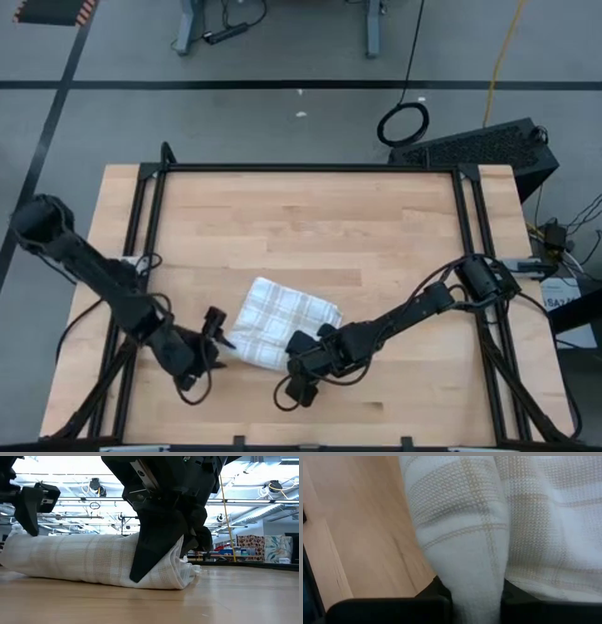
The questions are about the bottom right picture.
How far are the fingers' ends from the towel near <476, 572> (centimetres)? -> approximately 4.3 centimetres
